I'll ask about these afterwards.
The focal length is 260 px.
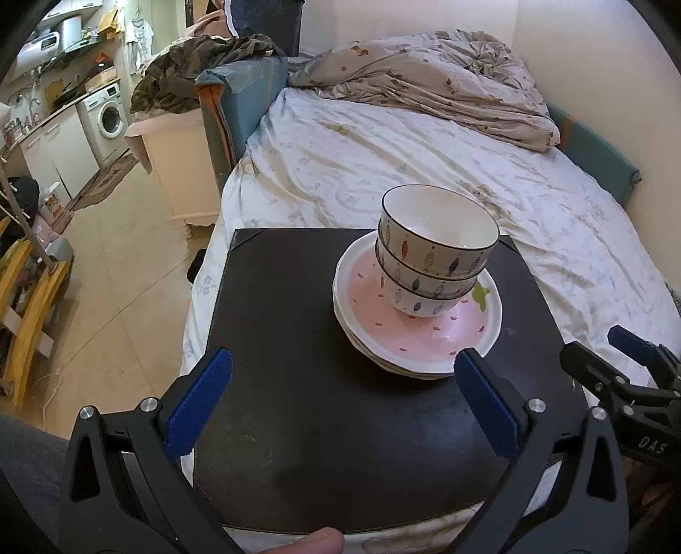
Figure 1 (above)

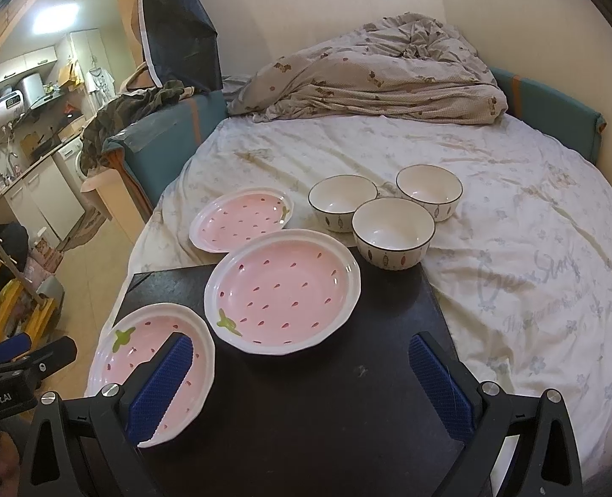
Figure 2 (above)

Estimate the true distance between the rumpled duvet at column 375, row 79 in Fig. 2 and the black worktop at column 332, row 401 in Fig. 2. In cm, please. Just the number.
105.5

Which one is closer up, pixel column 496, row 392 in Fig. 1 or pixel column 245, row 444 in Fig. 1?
pixel column 496, row 392 in Fig. 1

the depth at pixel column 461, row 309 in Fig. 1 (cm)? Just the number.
29.3

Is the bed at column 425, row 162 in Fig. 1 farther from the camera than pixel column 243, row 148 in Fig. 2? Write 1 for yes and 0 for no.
0

